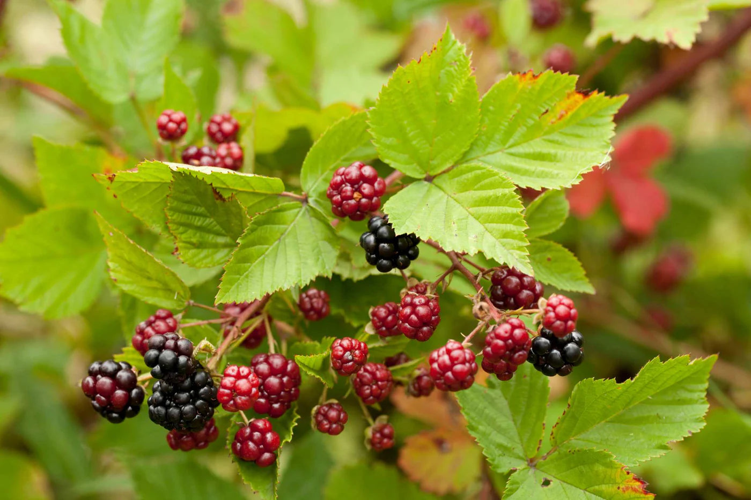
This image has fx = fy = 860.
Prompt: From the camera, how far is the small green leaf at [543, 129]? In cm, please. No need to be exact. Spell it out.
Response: Twenty-four centimetres.

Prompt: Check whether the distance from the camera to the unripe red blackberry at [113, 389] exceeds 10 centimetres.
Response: Yep.

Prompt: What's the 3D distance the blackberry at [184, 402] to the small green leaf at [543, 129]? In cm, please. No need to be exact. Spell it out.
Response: Twelve centimetres.

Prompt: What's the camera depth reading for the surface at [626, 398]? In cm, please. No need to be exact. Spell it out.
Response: Twenty-four centimetres.

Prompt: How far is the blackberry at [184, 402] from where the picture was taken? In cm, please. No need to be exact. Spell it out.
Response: Twenty-one centimetres.

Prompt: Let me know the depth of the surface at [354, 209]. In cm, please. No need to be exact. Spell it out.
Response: Twenty-three centimetres.

